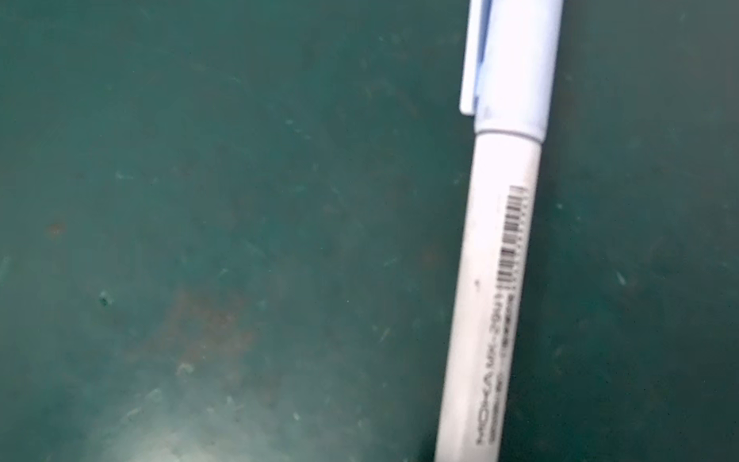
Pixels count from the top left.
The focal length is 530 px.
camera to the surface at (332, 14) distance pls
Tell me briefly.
Maybe 11.1 centimeters.
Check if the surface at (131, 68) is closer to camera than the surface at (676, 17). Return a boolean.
False
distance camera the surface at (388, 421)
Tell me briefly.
Roughly 10.5 centimeters.
